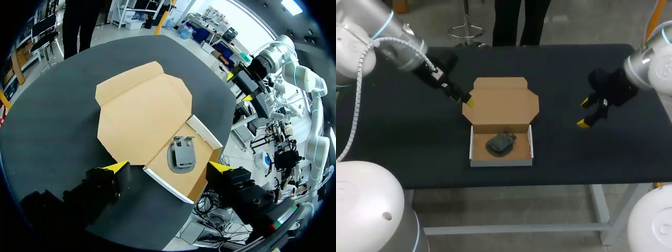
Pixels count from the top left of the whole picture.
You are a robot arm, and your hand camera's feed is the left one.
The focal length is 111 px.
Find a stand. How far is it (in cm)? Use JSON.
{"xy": [182, 154], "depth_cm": 26.5}
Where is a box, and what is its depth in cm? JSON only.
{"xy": [206, 138], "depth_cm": 32.5}
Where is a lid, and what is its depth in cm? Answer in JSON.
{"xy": [139, 112], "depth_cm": 21.2}
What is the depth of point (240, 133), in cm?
158.6
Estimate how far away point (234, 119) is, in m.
1.72
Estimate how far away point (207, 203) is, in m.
0.89
